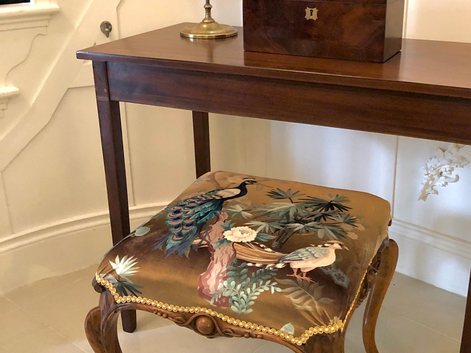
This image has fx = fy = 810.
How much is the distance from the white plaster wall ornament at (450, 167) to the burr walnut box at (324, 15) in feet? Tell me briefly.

Approximately 1.9 ft.

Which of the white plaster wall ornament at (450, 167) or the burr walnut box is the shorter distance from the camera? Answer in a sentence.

The burr walnut box is the nearer one.

